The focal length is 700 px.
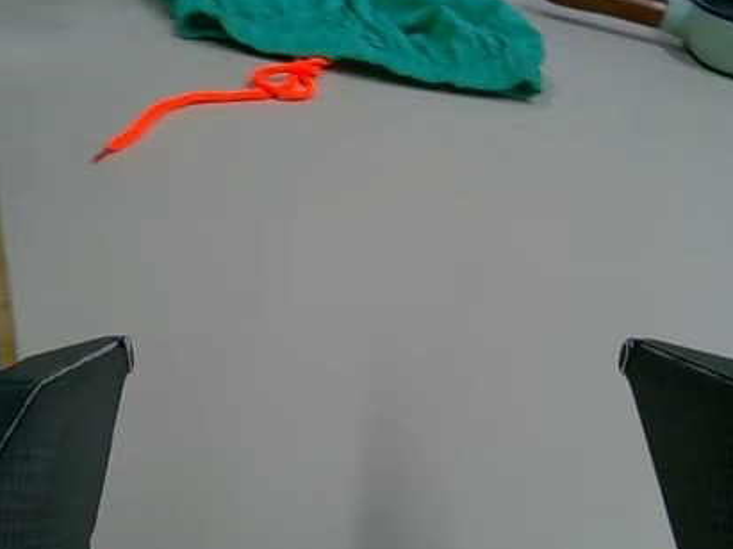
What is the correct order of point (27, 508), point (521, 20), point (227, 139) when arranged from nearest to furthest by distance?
1. point (27, 508)
2. point (227, 139)
3. point (521, 20)

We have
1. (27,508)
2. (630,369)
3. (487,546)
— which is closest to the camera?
(27,508)

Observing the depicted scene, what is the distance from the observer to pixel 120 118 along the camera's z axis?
32.3 centimetres

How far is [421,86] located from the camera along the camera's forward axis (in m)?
0.44

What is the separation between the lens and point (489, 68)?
439mm

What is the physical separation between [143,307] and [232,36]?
0.28m

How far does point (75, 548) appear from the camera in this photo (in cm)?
7.5

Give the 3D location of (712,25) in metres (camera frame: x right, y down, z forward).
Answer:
(0.309, -0.222, 0.641)

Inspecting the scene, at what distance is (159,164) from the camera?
0.954 ft

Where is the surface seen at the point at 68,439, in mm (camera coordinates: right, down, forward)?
(-33, 18, 75)

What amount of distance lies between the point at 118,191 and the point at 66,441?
0.687ft

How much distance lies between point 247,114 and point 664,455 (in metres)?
0.29

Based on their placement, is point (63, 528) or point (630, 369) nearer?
point (63, 528)

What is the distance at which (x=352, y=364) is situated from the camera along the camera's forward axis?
200 millimetres

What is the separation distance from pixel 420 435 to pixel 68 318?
106 mm

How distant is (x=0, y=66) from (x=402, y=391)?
0.29m

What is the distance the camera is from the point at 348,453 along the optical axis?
171 mm

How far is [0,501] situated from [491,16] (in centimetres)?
46.8

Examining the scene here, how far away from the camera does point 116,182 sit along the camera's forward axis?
0.896 feet

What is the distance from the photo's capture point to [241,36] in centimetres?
41.9

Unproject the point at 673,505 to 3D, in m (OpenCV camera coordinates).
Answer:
(0.039, 0.029, 0.089)

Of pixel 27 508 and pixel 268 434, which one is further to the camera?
pixel 268 434
